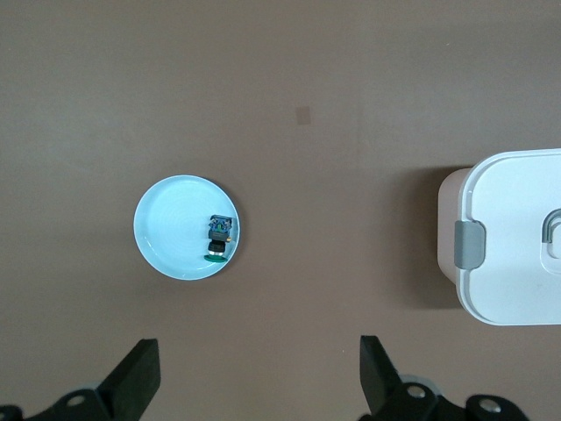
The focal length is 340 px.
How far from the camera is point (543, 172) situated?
16.77 inches

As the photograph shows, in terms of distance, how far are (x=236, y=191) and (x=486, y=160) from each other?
38.1cm

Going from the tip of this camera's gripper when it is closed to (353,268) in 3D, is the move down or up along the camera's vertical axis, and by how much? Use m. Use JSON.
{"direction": "down", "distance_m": 0.036}

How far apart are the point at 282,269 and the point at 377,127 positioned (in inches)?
11.66

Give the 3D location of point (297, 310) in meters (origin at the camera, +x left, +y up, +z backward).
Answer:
(-0.026, -0.177, -0.621)

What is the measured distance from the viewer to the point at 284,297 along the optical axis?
0.618m

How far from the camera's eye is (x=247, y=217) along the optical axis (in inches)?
23.60

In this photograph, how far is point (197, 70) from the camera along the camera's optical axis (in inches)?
22.33

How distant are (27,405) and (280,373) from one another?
0.498 metres

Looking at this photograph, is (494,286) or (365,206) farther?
(365,206)

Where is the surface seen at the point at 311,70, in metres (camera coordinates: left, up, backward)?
(-0.047, 0.239, -0.564)

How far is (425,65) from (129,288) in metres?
0.648

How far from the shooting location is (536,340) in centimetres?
61.9

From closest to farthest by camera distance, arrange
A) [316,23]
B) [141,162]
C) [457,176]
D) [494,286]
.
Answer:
[494,286], [457,176], [316,23], [141,162]

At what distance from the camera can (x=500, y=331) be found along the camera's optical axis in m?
0.618

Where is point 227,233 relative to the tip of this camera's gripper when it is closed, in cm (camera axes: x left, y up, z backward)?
(8.4, 2.9, -41.0)

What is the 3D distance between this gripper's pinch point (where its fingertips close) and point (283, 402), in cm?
56.7

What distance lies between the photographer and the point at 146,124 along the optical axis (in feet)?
1.904

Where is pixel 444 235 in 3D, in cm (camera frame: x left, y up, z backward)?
(-25.2, -3.3, -52.8)

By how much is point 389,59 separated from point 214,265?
0.460m

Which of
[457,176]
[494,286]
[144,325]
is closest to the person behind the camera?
[494,286]

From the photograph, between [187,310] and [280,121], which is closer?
[280,121]

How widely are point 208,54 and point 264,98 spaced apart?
118 mm

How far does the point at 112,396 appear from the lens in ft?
0.368

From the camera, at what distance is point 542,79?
0.559m

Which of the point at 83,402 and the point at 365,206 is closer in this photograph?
the point at 83,402

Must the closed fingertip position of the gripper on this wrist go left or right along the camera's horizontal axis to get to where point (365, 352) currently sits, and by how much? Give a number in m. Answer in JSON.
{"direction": "right", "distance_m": 0.044}
